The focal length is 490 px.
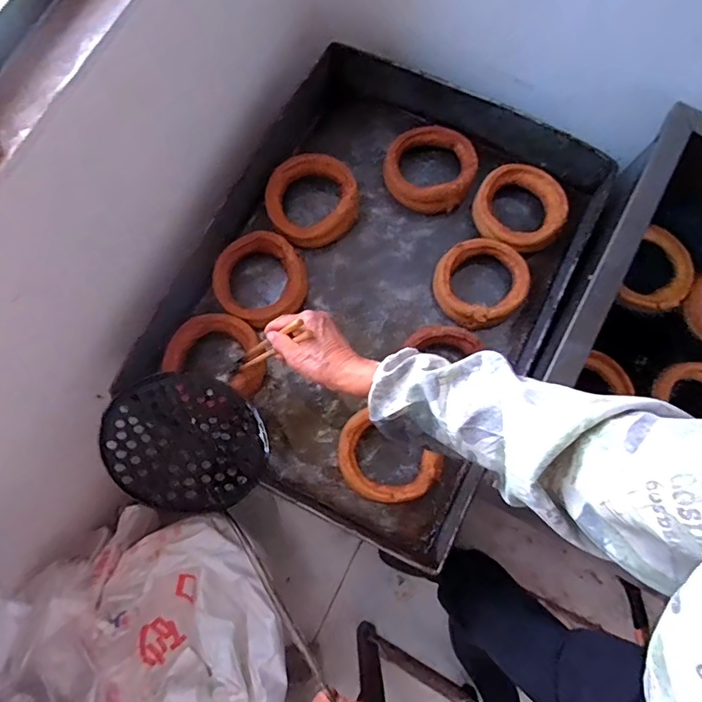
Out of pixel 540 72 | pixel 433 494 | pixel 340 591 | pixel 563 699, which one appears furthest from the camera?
pixel 340 591

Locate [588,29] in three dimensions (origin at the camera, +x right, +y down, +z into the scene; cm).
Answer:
(41.1, -55.8, 84.6)

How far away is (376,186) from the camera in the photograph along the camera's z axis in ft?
3.143

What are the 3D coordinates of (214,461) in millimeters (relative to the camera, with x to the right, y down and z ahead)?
(-183, 148, 655)

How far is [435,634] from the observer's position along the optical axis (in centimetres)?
128.3

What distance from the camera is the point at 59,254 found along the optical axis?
1091mm

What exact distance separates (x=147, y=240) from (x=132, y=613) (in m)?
0.808

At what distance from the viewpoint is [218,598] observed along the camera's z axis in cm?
94.8

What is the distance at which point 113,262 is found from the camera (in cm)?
116.5

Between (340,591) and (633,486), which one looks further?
(340,591)

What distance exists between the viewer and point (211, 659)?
0.882 meters

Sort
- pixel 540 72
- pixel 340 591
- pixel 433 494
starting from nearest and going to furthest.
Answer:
pixel 433 494
pixel 540 72
pixel 340 591

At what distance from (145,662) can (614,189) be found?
4.106ft

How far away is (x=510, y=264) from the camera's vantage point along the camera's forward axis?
0.884 metres

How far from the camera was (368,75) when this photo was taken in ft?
3.088

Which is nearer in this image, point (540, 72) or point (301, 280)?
point (301, 280)

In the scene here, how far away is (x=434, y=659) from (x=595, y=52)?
140.3 cm

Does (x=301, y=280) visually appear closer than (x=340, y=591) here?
Yes

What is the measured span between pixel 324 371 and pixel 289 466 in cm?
37.4

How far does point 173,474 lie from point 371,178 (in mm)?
657

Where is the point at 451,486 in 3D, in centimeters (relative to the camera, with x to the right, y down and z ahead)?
(17.3, 23.4, 84.4)

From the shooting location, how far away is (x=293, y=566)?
1.327 m

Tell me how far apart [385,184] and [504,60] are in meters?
0.368
